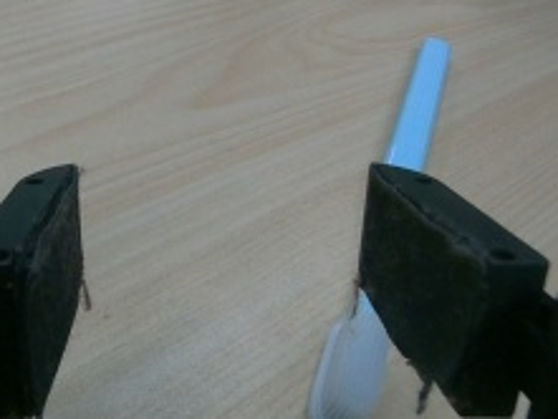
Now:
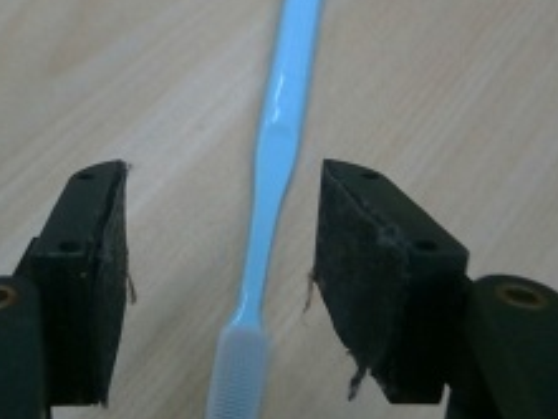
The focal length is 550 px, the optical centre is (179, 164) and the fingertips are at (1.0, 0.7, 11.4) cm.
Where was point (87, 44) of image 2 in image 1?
[230, 94]
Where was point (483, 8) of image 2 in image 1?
out of view
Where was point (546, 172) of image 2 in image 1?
out of view
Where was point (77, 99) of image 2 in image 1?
[215, 127]
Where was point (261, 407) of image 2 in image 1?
[373, 414]
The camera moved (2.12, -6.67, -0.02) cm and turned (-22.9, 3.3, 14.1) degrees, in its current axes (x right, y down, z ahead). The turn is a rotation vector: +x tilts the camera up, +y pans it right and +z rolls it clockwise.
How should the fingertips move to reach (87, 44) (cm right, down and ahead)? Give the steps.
In image 1: (230, 94)
Lens distortion: small
With the camera's turn undone = (230, 94) rotated by (22.9, -3.3, -14.1) degrees = (152, -161)
Parallax in y = -161 − 44 = -205 px
Pixels from centre = -161 − 164 = -325 px
Depth = (focal length × move down − pixels from centre × move ahead) ÷ parallax = (550 × (-6.67) − (-325) × (-0.02)) ÷ (-205) = (-3668.5 − 6.5) ÷ (-205) = -3675 ÷ (-205) = 17.9 cm
Right of the camera = (x − centre x) × depth ÷ focal length = (87 − 179) × 17.9 ÷ 550 = -3.0 cm
Down from the camera = (y − centre y) × depth ÷ focal length = (44 − 164) × 17.9 ÷ 550 = -3.9 cm
From the fingertips = (right, down, depth) − fingertips = (-3.0, -3.9, 17.9) − (1.0, 0.7, 11.4) = (-4.0, -4.6, 6.5) cm
Is that point where the fingertips would close? no
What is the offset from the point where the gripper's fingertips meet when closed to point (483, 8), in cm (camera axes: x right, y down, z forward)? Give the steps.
In image 1: out of view, so can't triangulate
Depth ≈ 19.0 cm
Right of the camera = (x − centre x) × depth ÷ focal length = (483 − 179) × 19.0 ÷ 550 = 10.5 cm
Down from the camera = (y − centre y) × depth ÷ focal length = (8 − 164) × 19.0 ÷ 550 = -5.4 cm
From the fingertips = (right, down, depth) − fingertips = (10.5, -5.4, 19.0) − (1.0, 0.7, 11.4) = (9.5, -6.1, 7.6) cm
Is that point where the fingertips would close? no
